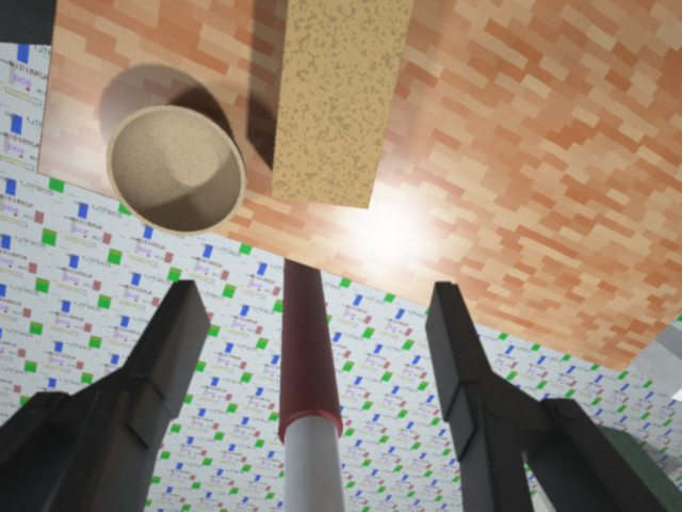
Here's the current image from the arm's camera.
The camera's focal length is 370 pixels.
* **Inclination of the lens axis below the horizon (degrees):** 61 degrees
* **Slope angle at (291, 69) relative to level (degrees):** 0 degrees
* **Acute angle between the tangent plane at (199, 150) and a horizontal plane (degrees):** 0 degrees
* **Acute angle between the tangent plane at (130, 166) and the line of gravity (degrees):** 25 degrees
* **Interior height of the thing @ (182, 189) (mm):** 48 mm
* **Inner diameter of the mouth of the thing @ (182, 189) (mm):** 99 mm
